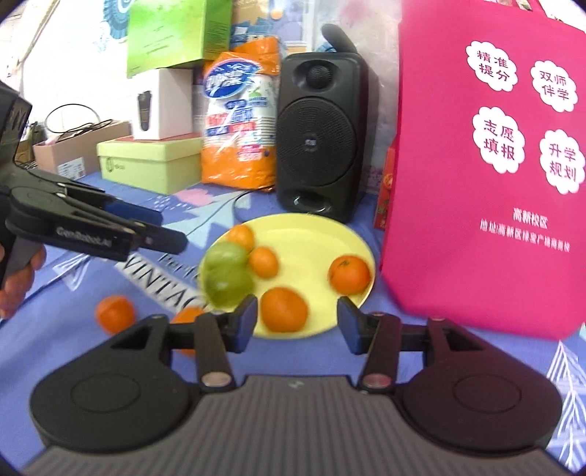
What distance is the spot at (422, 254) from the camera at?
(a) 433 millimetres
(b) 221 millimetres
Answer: b
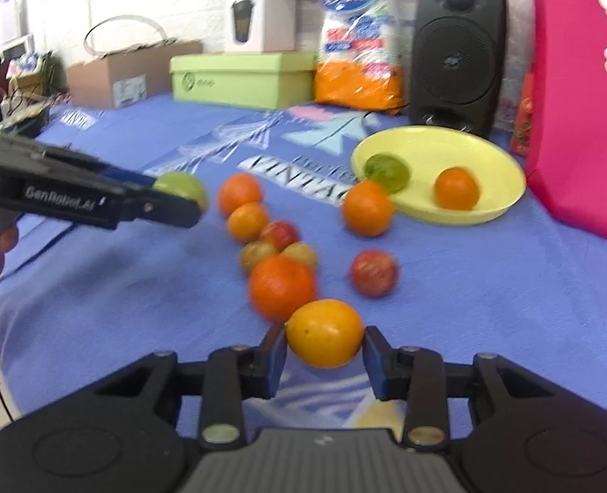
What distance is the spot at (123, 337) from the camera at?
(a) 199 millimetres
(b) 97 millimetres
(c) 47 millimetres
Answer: a
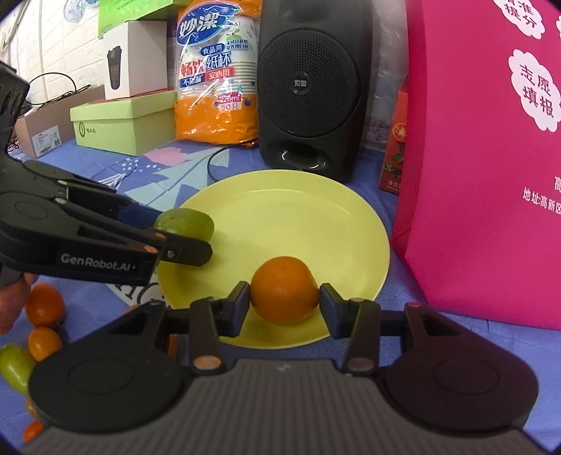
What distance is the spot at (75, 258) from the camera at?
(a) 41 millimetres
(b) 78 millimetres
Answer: b
